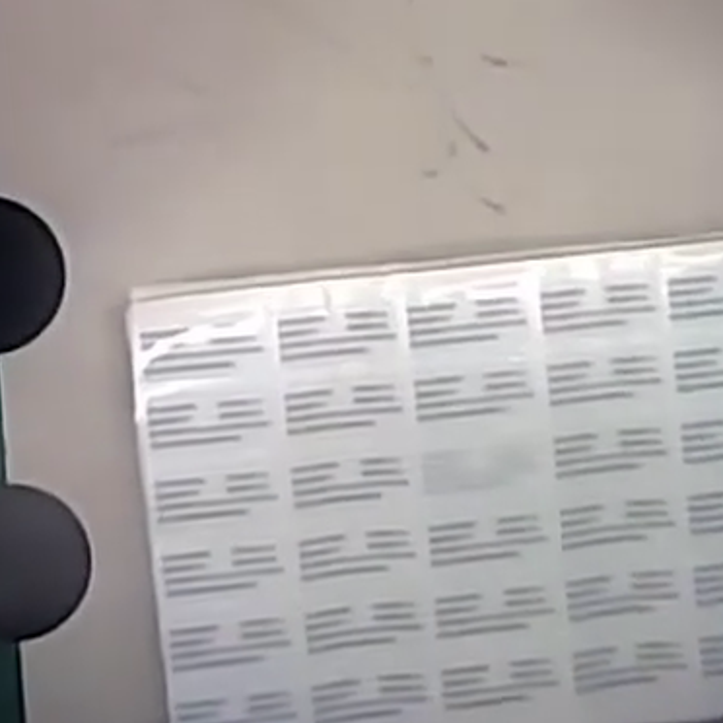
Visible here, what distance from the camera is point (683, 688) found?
0.358 meters

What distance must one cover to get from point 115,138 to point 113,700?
0.140 metres

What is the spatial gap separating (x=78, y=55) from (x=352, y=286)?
0.294 feet

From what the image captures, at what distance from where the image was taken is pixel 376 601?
35.3 cm

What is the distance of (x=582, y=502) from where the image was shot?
1.153 ft

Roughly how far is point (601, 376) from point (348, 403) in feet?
0.206

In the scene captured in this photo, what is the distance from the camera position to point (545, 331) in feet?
1.132

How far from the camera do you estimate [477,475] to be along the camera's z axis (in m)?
0.349

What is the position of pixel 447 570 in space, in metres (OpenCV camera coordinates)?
(0.021, 0.051, 0.351)

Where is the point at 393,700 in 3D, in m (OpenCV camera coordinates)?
(0.008, 0.084, 0.357)

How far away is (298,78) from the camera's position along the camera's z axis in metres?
0.351

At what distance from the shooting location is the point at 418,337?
0.344m

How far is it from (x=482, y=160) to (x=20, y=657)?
170mm

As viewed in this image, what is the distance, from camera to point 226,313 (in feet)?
1.123

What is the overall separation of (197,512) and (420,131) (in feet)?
0.357

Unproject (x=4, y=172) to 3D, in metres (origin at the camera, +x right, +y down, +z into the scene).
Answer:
(-0.087, -0.047, 0.348)

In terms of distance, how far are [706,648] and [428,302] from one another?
0.369 feet

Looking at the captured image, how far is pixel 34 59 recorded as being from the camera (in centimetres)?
34.7
